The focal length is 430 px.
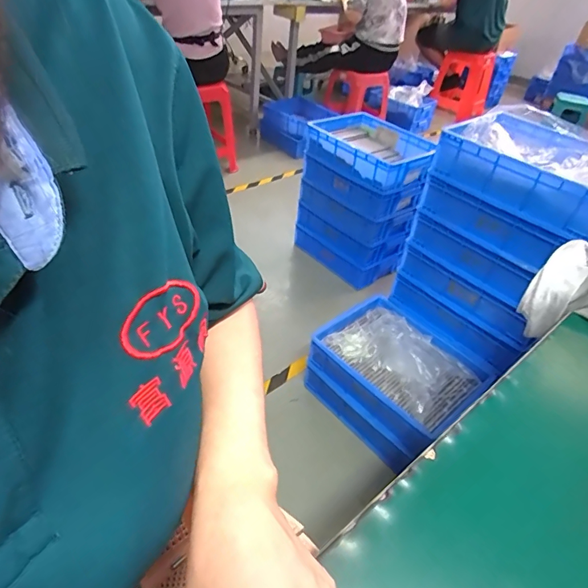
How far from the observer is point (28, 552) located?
0.162 meters

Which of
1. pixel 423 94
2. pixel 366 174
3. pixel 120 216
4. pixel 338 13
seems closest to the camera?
pixel 120 216

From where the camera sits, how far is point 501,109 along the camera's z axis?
3.476 ft

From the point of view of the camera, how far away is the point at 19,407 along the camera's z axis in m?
0.159

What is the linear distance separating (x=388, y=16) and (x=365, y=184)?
119.6 cm

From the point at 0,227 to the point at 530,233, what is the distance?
0.976m

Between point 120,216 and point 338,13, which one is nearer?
point 120,216

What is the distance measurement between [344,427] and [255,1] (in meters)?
2.012

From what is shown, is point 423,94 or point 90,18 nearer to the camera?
point 90,18

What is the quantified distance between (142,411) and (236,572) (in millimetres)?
87

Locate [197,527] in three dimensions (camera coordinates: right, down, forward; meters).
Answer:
(-0.049, 0.119, 0.220)

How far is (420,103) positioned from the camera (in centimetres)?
258.3

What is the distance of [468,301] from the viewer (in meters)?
1.077

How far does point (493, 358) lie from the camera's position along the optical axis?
43.02 inches

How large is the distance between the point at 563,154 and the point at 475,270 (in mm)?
313

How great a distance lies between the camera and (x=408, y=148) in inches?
57.77

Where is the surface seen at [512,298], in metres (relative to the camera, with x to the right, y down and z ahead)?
(0.498, 0.011, 0.985)

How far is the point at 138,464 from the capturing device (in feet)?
0.683

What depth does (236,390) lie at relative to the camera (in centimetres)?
28.9

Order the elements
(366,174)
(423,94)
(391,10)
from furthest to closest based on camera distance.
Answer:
1. (423,94)
2. (391,10)
3. (366,174)

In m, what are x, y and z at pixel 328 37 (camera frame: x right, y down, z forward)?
(0.180, -1.336, 2.256)

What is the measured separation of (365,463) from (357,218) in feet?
2.523

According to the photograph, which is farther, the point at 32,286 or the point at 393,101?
the point at 393,101
